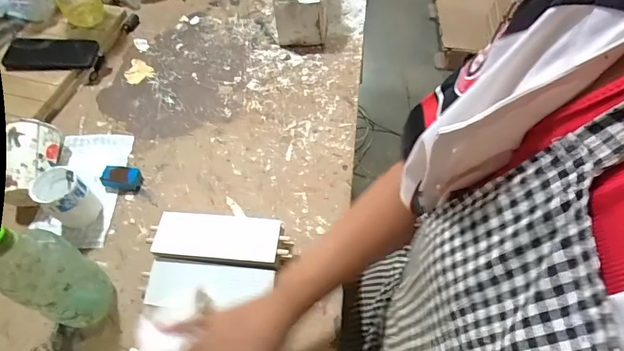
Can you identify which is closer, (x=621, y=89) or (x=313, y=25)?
(x=621, y=89)

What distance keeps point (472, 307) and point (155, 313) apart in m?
0.45

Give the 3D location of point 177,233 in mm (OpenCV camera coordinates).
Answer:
(-194, 84, 570)

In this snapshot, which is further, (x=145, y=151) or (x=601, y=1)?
(x=145, y=151)

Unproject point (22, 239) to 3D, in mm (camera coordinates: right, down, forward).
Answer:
(-319, 70, 437)

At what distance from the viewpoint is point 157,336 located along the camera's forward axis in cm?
45.1

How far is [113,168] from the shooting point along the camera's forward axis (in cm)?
68.0

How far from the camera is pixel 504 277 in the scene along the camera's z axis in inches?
8.81

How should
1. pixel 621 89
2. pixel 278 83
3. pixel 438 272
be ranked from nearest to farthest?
pixel 621 89 → pixel 438 272 → pixel 278 83

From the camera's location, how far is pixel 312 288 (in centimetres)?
44.0

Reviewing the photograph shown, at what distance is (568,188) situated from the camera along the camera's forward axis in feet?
0.65

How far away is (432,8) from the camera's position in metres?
2.55

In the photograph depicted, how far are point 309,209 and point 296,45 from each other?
429 millimetres

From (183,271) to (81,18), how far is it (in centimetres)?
71.9

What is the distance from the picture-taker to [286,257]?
1.848 ft

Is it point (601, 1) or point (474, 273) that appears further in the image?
point (474, 273)

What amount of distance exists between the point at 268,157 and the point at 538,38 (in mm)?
523

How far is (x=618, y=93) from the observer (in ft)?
0.62

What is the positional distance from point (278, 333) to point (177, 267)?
0.21 metres

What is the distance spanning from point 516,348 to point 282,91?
0.67 meters

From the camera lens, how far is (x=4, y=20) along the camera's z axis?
870 mm

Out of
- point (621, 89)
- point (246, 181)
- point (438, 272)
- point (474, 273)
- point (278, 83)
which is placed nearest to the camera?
point (621, 89)

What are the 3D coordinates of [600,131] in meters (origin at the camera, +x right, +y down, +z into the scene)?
(0.140, -0.021, 0.192)
